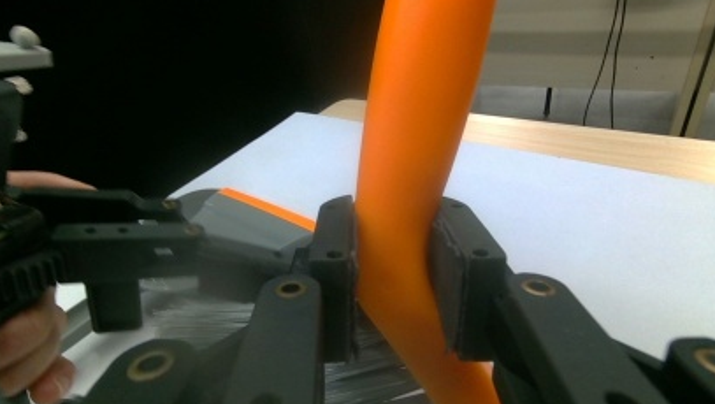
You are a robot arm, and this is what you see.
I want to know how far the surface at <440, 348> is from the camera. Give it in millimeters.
92 mm
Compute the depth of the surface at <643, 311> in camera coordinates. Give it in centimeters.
23 cm
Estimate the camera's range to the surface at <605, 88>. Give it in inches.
49 in
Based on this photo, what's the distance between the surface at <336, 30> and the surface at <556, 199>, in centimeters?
97 cm
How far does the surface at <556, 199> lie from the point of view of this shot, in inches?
13 in
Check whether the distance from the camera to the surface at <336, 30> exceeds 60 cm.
yes
